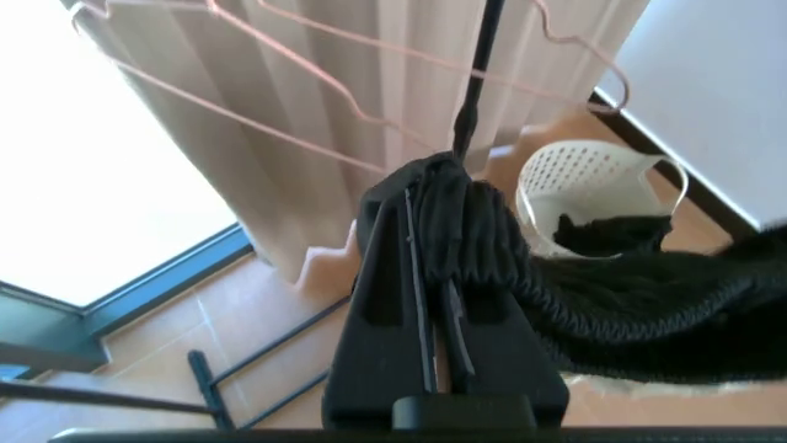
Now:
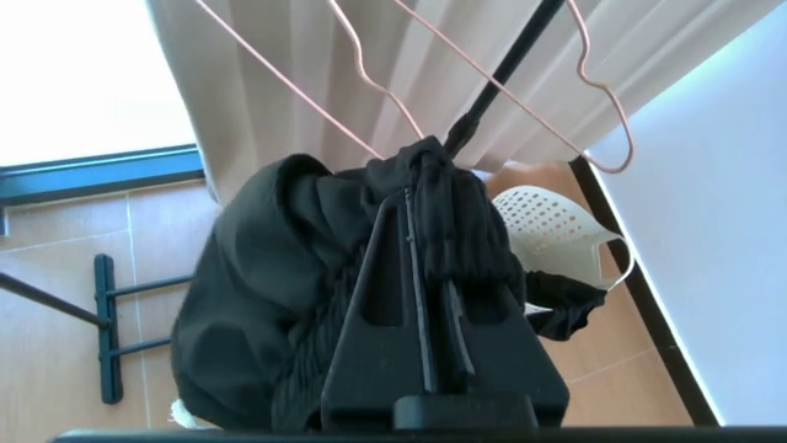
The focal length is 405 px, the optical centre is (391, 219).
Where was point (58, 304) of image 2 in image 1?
[173, 407]
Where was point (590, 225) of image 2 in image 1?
[628, 158]
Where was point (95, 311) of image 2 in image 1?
[204, 403]
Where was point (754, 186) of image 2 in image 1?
out of view
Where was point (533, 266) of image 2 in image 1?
[585, 217]
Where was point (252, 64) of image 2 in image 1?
[259, 138]
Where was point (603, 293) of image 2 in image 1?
[667, 218]
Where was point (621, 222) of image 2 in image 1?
[659, 141]
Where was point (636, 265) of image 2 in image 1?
[690, 175]
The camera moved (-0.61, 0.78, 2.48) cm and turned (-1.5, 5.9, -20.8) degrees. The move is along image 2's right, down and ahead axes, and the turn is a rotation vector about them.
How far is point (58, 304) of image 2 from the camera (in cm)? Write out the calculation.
Same point in image 1: (173, 407)
Lens distortion: small
With the camera's turn undone = (173, 407) rotated by (1.5, -5.9, 20.8) degrees = (63, 305)
Disparity in x = 63 - 58 = 5 px, too small to triangulate
Estimated depth ≈ 85.1 cm
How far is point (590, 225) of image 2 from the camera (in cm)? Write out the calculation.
Same point in image 1: (628, 158)
Lens distortion: small
With the camera's turn undone = (628, 158) rotated by (1.5, -5.9, 20.8) degrees = (584, 227)
Disparity in x = 584 - 590 = -6 px, too small to triangulate
Estimated depth ≈ 124.4 cm
